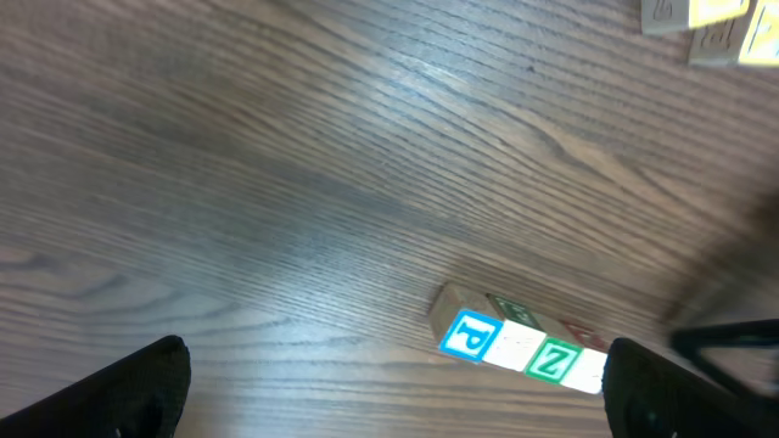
Q: How far forward of the tool tip is the wooden block near (737, 41), along the tool axis (meters)?
A: Looks like 0.139 m.
Q: How much left-right adjustment before the fingers are lined up with the wooden block near (737, 41) (meters)?
A: From here, 0.168 m to the right.
